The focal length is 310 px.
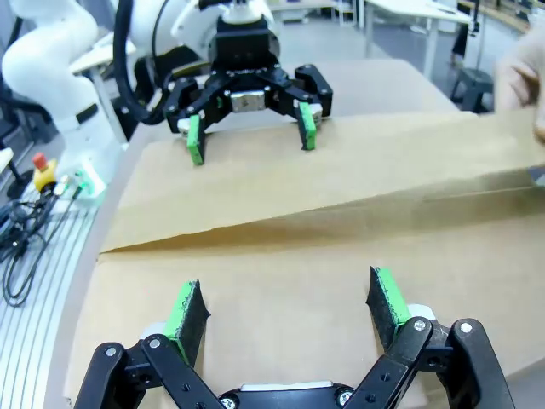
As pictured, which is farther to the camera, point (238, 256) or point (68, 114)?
point (68, 114)

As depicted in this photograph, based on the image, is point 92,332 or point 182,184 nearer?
point 92,332

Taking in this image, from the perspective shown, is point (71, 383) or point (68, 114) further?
point (68, 114)

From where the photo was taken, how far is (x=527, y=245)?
15.2 cm

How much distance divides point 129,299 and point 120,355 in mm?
81

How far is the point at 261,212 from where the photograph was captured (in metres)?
0.200

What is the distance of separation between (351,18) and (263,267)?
4.233 m

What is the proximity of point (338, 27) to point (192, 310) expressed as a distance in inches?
167.65

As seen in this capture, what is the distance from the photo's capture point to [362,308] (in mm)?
144

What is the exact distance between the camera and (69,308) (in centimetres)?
27.9

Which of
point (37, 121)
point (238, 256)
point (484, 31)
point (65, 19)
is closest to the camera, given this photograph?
point (238, 256)

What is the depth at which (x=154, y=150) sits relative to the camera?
0.272 m

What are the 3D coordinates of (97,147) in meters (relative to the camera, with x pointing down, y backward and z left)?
(-0.129, -0.563, 0.363)

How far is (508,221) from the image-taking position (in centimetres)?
16.8

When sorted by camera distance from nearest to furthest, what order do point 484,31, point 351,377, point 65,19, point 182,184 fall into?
point 351,377, point 182,184, point 65,19, point 484,31

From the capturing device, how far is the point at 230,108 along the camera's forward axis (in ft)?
0.936

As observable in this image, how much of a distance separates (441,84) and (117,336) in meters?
2.953

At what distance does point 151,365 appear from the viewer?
8.5 cm

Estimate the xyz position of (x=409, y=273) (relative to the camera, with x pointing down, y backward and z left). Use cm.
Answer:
(3.4, -15.4, -7.3)

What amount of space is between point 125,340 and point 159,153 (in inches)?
6.91

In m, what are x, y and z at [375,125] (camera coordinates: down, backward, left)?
(-0.077, -0.264, -0.093)

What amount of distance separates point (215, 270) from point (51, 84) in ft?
1.681

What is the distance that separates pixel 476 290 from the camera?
0.455ft
